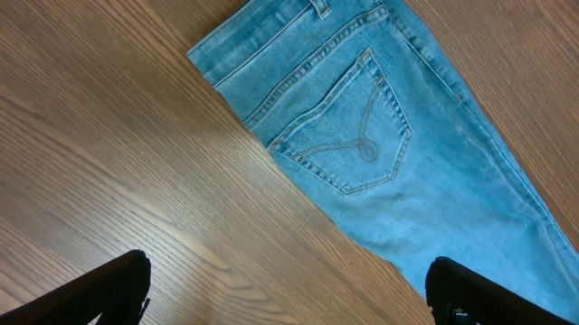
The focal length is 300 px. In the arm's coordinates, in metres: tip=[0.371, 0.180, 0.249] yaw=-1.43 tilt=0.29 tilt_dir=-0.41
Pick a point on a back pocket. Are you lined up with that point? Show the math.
Back pocket: at (352, 135)
Going straight down, the gripper lands at: (256, 146)
Gap right in the picture ≈ 0.102 m
Gap up in the picture ≈ 0.016 m
Picture right, in the arm's axes = (cos(yaw), sin(yaw)) = (cos(-1.43), sin(-1.43)) = (0.140, -0.990)
Picture up, in the arm's axes = (-sin(yaw), cos(yaw)) = (0.990, 0.140)
Move = gap right · picture right + gap up · picture up = 0.102 · (0.140, -0.990) + 0.016 · (0.990, 0.140) = (0.030, -0.099) m
New position = tip + move = (0.371, 0.180) + (0.030, -0.099) = (0.401, 0.081) m
Length of the move = √(0.030² + (-0.099)²) = 0.103 m
Lined up (within 0.02 m)? 0.103 ≥ 0.02, so no
